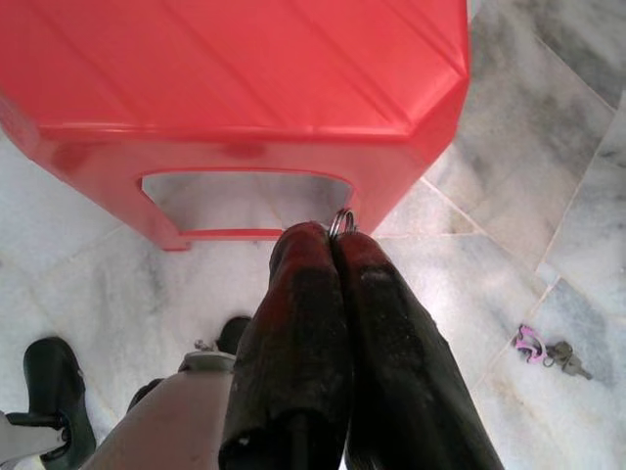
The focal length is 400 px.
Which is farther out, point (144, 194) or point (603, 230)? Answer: point (603, 230)
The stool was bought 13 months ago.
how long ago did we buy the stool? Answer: 13 months ago
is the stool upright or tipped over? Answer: The stool is standing upright.
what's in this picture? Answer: A top-down view of black gripper fingers in front of a red plastic stool on a marble-look floor, with some keys on a pink holder lying to the right.
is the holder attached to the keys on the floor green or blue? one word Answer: Pink
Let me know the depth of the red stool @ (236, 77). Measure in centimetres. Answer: I'd say 21.7 cm.
